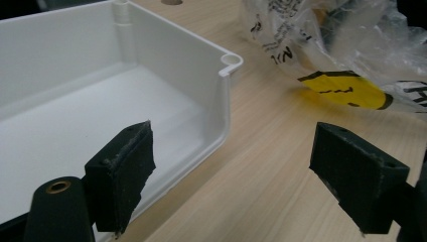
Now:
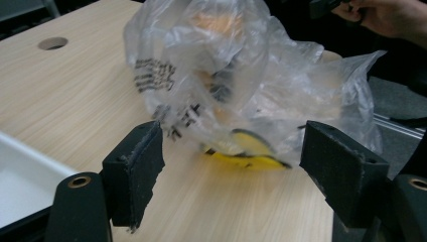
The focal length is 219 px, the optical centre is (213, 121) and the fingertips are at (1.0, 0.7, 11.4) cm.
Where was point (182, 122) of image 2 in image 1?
[297, 44]
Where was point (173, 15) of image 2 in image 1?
out of view
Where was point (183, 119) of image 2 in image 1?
[299, 42]
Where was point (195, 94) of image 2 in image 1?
[310, 28]
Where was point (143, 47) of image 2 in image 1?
out of view
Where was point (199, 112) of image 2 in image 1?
[314, 39]
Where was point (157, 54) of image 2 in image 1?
out of view
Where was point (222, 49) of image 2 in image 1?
out of view
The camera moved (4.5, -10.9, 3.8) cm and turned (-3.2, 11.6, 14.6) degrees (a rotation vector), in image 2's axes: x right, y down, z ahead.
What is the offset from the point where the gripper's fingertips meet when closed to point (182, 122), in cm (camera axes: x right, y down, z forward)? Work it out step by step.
Same point in image 1: (297, 44)
Lens distortion: small
With the camera's turn undone = (297, 44) rotated by (3.2, -11.6, -14.6) degrees = (228, 21)
Parallax in y = 21 - 122 = -101 px
Pixels from centre = 21 - 121 = -100 px
Depth = (focal length · move down - pixels from centre · move ahead) / parallax = (219 · (-10.9) - (-100) · 3.8) / (-101) = (-2387.1 - (-380)) / (-101) = -2007.1 / (-101) = 19.9 cm
Right of the camera = (x - centre x) · depth / focal length = (182 - 213) · 19.9 / 219 = -2.8 cm
Down from the camera = (y - centre y) · depth / focal length = (122 - 121) · 19.9 / 219 = 0.1 cm
Offset = (right, down, depth) - fingertips = (-2.8, 0.1, 19.9) - (1.0, 0.7, 11.4) = (-3.8, -0.6, 8.5) cm
Between the fingers? no
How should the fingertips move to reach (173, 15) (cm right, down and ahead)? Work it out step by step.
Same point in image 1: out of view, so can't triangulate
Depth ≈ 21.2 cm
Right of the camera = (x - centre x) · depth / focal length = (173 - 213) · 21.2 / 219 = -3.9 cm
Down from the camera = (y - centre y) · depth / focal length = (15 - 121) · 21.2 / 219 = -10.3 cm
Offset = (right, down, depth) - fingertips = (-3.9, -10.3, 21.2) - (1.0, 0.7, 11.4) = (-4.9, -11.0, 9.8) cm
Between the fingers? no
